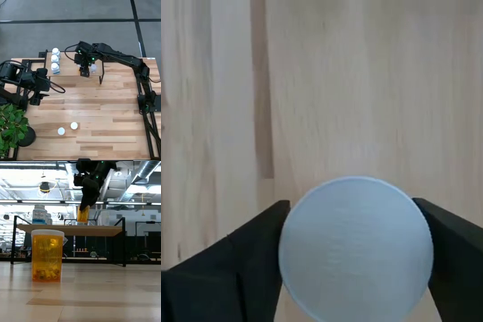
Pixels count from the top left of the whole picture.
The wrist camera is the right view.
The off-center distance of the white cap located at (298, 247) from the gripper centerline is 0.7 inches to the left.
